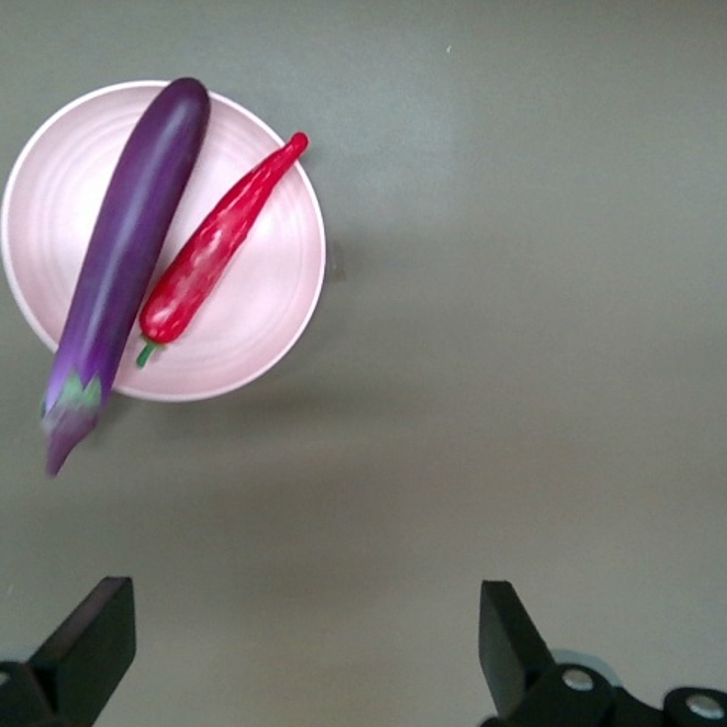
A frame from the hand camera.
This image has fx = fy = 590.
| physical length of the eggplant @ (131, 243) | 24.7 cm |
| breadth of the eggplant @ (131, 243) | 3.9 cm |
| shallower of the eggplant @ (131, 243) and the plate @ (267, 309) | The eggplant |
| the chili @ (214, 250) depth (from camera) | 37.6 cm |
